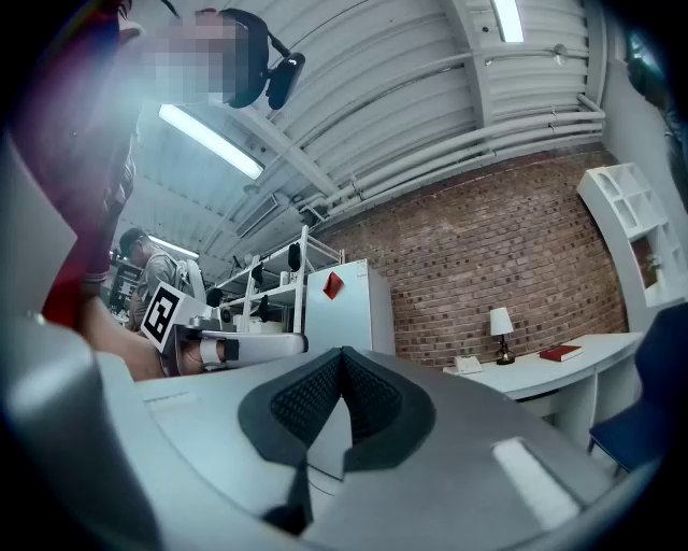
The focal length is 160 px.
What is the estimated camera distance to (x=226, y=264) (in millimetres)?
4085

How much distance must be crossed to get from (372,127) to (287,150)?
0.912 m

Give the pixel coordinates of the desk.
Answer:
[548,371]

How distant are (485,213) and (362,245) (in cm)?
131.7

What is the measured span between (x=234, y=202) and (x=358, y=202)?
78.18 inches

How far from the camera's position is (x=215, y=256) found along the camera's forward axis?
12.144 feet

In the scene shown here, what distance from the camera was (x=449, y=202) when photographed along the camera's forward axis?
56.18 inches

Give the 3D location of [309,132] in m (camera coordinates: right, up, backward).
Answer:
(-0.368, 1.469, -1.393)

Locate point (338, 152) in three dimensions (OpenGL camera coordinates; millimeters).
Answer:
(-69, 1380, -1628)

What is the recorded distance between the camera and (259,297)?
1554mm

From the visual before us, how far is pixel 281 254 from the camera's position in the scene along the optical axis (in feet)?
5.302

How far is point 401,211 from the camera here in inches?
67.91

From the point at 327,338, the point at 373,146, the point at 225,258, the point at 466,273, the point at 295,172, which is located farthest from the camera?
the point at 225,258

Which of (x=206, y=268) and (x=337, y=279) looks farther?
(x=206, y=268)

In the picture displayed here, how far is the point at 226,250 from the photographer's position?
345.3 centimetres

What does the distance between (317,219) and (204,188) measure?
185.4 centimetres

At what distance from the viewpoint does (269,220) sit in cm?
226.1

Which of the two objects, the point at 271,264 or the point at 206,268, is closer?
the point at 271,264
